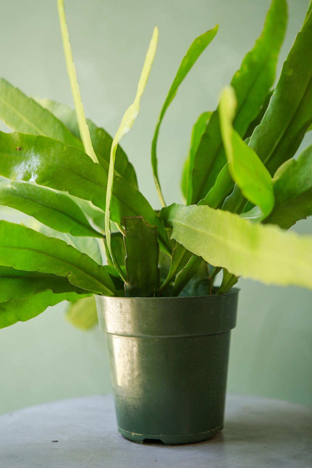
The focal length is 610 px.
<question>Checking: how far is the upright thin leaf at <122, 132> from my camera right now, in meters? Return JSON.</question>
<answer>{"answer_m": 0.54}</answer>
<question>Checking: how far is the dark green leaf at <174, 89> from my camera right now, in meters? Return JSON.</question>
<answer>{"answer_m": 0.68}</answer>
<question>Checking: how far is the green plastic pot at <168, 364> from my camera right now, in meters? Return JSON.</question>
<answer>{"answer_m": 0.64}</answer>
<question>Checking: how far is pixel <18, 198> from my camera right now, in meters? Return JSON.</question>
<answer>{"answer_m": 0.66}</answer>
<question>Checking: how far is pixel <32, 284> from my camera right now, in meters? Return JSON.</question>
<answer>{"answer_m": 0.67}</answer>
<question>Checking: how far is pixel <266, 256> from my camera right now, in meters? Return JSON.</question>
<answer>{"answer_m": 0.47}</answer>
